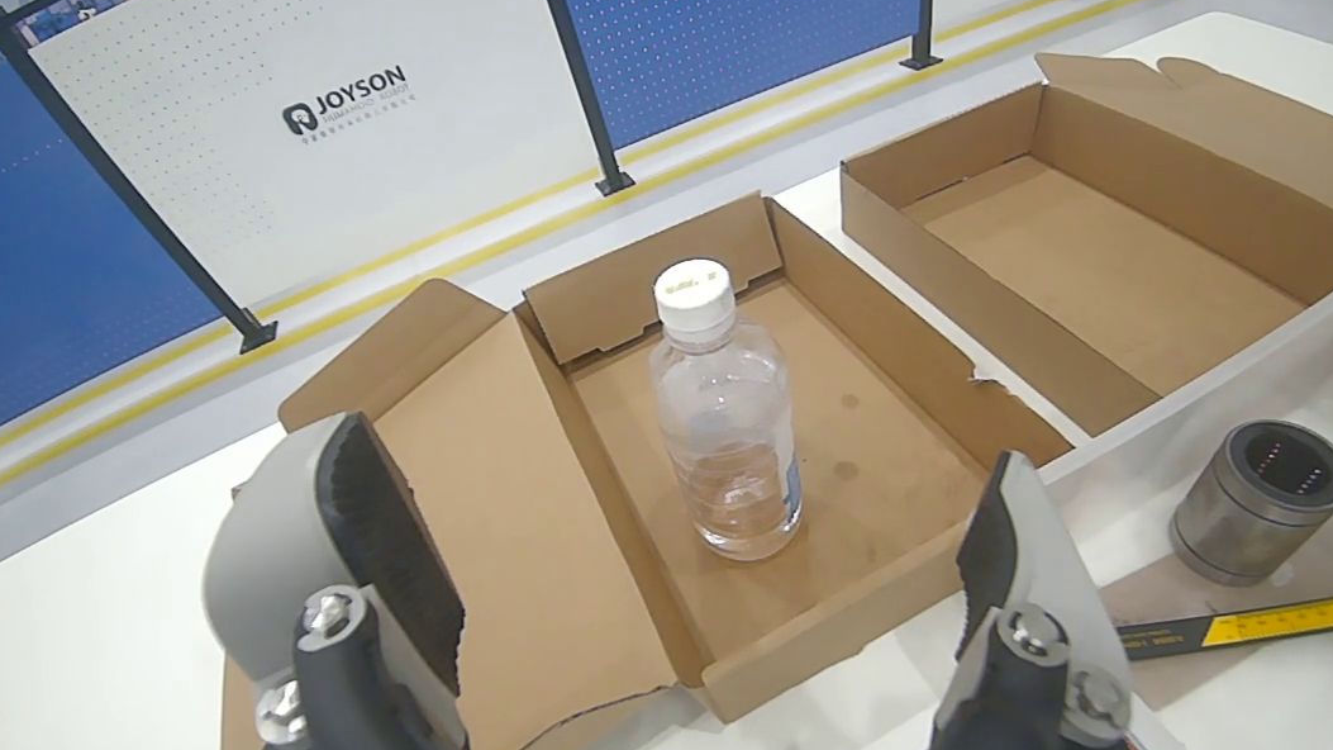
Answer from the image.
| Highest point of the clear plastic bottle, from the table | 7 inches |
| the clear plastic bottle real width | 2 inches |
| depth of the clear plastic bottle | 10 inches |
